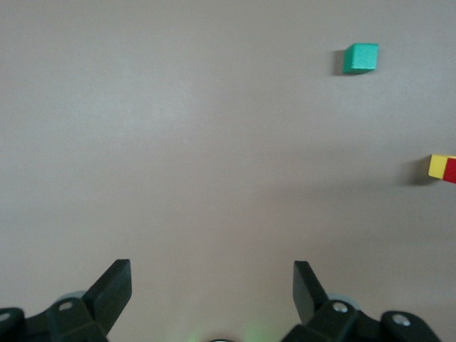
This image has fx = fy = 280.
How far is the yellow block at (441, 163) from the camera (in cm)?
62.1
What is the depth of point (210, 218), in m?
0.661
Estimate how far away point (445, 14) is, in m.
0.568
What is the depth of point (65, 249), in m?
0.688
